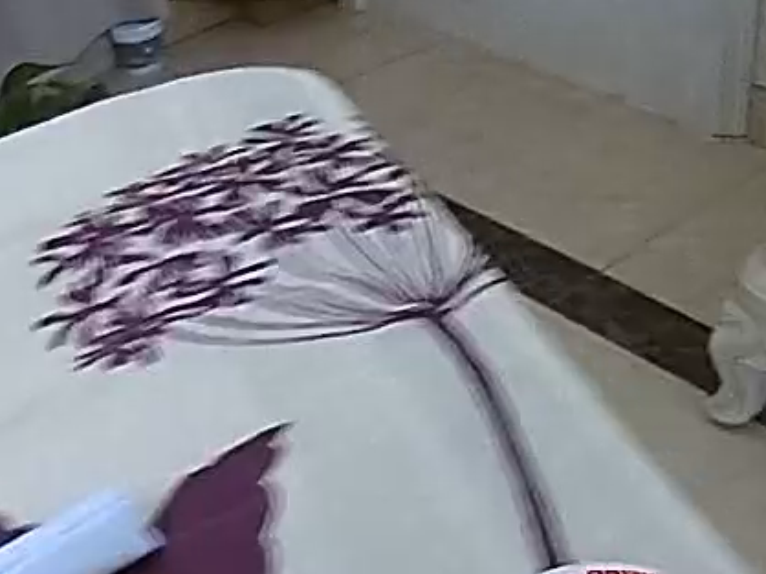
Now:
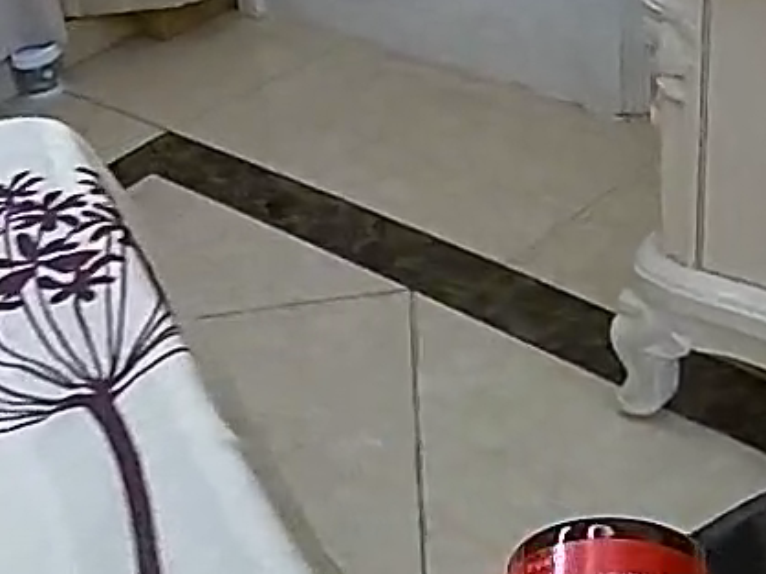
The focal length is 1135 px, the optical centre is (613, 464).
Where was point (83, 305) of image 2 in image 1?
[393, 234]
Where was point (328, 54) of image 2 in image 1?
[427, 52]
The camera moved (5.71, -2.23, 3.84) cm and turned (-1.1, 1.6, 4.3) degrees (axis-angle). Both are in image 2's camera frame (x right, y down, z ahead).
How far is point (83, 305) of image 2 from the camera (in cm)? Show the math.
Match in image 1: (393, 234)
Lens distortion: too large to triangulate
Depth ≈ 25.0 cm
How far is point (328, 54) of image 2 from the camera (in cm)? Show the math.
Match in image 1: (427, 52)
Lens distortion: too large to triangulate
Depth ≈ 179.8 cm
